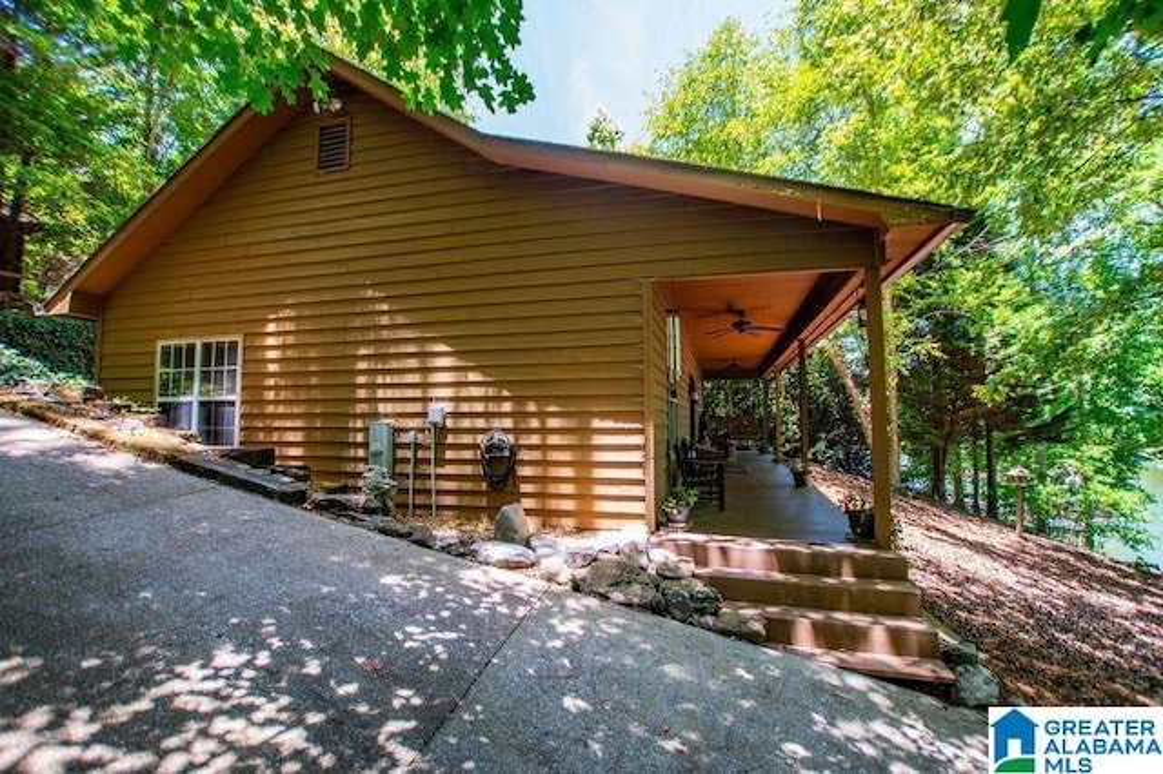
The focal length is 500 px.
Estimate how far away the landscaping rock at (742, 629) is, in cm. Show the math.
Edge pixels: (714, 619), (765, 632)
Real size ≈ 39.6 cm
Size in the image = sqrt((765 - 714)^2 + (632 - 619)^2) = 53 px
Depth = focal length * real size / size in the image = 500 * 39.6 / 53 = 373.6 cm
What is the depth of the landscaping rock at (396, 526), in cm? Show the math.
Edge pixels: (377, 523), (413, 533)
Real size ≈ 32.3 cm
Size in the image = sqrt((413 - 377)^2 + (533 - 523)^2) = 37 px
Depth = focal length * real size / size in the image = 500 * 32.3 / 37 = 436.5 cm
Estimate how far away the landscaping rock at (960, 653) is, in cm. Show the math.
Edge pixels: (941, 652), (979, 654)
Real size ≈ 27.7 cm
Size in the image = sqrt((979 - 941)^2 + (654 - 652)^2) = 38 px
Depth = focal length * real size / size in the image = 500 * 27.7 / 38 = 364.5 cm
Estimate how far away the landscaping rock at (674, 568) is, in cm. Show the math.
Edge pixels: (655, 568), (694, 568)
Real size ≈ 34.2 cm
Size in the image = 694 - 655 = 39 px
Depth = focal length * real size / size in the image = 500 * 34.2 / 39 = 438.5 cm
